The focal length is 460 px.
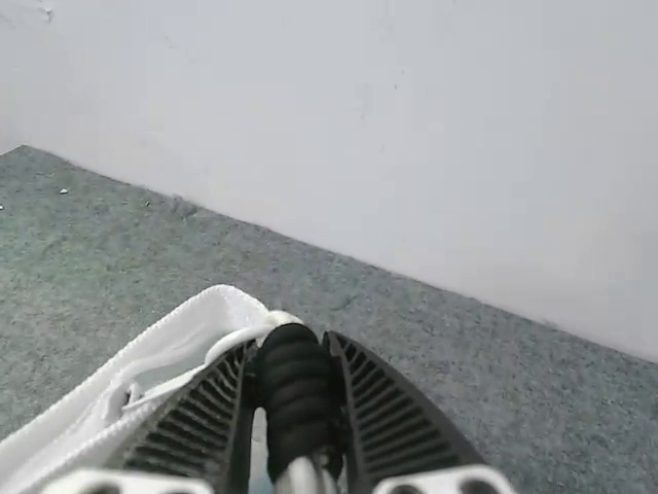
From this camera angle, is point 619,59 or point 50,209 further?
point 50,209

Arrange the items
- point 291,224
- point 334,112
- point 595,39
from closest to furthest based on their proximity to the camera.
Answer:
point 595,39, point 334,112, point 291,224

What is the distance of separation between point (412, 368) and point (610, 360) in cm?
16.3

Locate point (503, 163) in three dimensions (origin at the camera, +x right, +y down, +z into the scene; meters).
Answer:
(0.127, -0.065, 0.358)

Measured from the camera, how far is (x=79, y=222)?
0.51m

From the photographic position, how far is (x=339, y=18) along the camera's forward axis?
0.33 m

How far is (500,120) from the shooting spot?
0.34 m

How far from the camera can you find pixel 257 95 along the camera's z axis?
39.7 centimetres

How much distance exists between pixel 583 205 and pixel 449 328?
14.5 centimetres

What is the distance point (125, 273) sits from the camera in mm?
449

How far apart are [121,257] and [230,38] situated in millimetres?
239

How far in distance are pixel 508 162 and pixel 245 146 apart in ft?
0.78

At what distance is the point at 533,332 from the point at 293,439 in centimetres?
35.5

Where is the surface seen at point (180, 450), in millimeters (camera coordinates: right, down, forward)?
(-28, 36, 83)

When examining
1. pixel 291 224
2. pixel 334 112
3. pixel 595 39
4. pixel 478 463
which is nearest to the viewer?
pixel 478 463

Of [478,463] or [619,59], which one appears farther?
[619,59]

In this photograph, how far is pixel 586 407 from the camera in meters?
0.35

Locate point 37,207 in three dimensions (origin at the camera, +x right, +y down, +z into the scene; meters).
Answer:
(-0.343, -0.046, 0.531)

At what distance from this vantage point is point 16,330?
0.40m

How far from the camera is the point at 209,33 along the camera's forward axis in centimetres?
37.7

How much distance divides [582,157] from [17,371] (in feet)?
1.51

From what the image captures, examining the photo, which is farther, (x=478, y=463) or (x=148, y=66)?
(x=148, y=66)

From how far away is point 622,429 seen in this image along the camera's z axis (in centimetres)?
33.3
